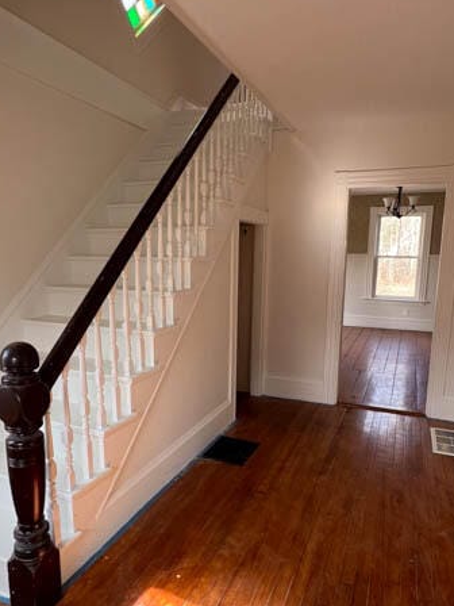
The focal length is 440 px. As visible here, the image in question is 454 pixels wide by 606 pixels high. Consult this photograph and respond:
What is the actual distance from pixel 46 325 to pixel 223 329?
127cm

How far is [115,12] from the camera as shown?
345 centimetres

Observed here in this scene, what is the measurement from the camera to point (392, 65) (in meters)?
2.62

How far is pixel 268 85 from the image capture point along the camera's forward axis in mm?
2986

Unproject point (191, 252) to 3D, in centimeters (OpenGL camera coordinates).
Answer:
(-22, 30, -277)

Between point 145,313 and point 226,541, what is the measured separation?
4.06ft

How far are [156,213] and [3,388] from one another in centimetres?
109

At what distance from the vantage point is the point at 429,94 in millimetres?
3065

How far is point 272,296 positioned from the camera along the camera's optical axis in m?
4.15

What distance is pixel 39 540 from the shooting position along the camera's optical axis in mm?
1597

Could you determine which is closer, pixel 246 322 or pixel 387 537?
pixel 387 537

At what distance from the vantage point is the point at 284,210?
4032 mm

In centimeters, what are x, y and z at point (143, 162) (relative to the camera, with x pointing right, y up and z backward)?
(-65, 107, -351)

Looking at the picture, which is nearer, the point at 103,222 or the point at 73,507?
the point at 73,507

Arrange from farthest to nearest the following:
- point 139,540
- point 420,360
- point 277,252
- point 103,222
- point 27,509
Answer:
point 420,360 → point 277,252 → point 103,222 → point 139,540 → point 27,509

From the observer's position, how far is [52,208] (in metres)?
2.83

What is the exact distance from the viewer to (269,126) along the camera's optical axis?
393 centimetres

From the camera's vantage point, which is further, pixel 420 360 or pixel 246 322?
pixel 420 360

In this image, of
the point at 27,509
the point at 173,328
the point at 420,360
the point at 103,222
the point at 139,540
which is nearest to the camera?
the point at 27,509

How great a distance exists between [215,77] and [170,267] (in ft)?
10.4

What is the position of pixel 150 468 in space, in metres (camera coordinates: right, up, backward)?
(-0.43, -0.93, -2.41)

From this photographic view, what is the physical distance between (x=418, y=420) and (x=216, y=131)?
2.77m

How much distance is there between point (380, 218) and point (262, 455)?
21.2ft
